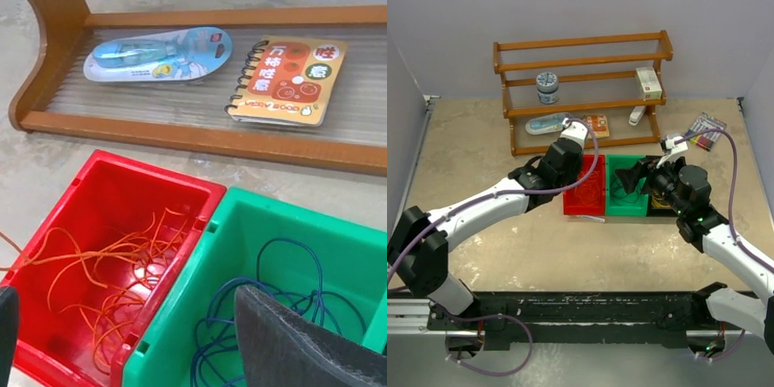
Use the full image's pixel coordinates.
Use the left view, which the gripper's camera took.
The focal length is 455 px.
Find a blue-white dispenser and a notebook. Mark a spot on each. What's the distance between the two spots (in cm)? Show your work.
Blue-white dispenser: at (160, 53), depth ≈ 48.6 cm
Notebook: at (285, 79), depth ≈ 40.6 cm
Difference across the image ≈ 12.2 cm
Depth difference = 48.6 - 40.6 = 8.0 cm
Total distance = sqrt(difference across the image^2 + depth difference^2) = sqrt(12.2^2 + 8.0^2) = 14.6 cm
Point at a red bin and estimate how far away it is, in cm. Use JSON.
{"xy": [91, 179], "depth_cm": 36.3}
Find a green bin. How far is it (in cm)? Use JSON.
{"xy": [306, 216], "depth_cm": 28.0}
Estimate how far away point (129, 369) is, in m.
0.269
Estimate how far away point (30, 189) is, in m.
0.488
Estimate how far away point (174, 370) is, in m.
0.308
